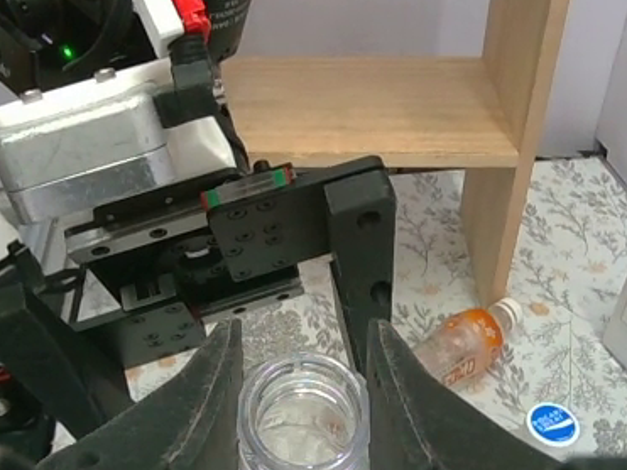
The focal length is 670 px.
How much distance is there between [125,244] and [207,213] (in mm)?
29

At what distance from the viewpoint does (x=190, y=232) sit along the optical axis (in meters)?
0.223

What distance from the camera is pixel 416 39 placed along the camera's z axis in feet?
2.944

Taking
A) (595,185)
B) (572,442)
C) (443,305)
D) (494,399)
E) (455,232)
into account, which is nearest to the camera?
(572,442)

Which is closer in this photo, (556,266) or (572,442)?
(572,442)

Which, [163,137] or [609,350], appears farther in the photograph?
[609,350]

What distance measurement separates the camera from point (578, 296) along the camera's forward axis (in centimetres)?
73.8

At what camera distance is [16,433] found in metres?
0.618

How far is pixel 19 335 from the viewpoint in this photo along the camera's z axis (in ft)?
0.699

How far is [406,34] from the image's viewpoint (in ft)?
2.936

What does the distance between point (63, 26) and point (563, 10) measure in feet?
1.218

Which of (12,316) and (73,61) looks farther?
(73,61)

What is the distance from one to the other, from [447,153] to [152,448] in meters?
0.528

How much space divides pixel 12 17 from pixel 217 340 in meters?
0.207

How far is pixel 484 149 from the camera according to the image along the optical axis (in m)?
0.579

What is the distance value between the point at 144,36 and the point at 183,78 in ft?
0.282

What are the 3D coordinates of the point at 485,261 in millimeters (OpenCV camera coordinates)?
(183, 28, 706)

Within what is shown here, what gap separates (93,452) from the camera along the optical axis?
7.5cm

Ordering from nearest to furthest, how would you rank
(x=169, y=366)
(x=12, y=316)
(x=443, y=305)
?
1. (x=12, y=316)
2. (x=169, y=366)
3. (x=443, y=305)

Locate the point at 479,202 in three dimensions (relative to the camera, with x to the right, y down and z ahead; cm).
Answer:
(18.3, -3.6, 73.4)

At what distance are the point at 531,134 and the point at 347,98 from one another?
18.3cm

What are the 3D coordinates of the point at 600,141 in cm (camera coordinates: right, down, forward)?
(42.2, -13.8, 97.2)

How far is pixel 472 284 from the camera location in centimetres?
75.6
